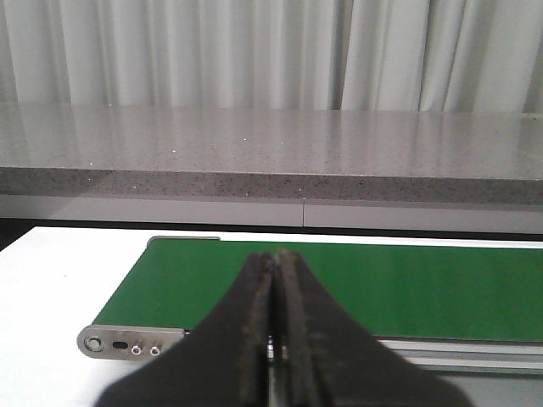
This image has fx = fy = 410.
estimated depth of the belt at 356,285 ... 37.7 cm
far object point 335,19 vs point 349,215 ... Point 335,19
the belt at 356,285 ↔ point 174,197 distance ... 35.0 cm
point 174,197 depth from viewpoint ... 63.4 cm
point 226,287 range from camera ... 37.4 cm
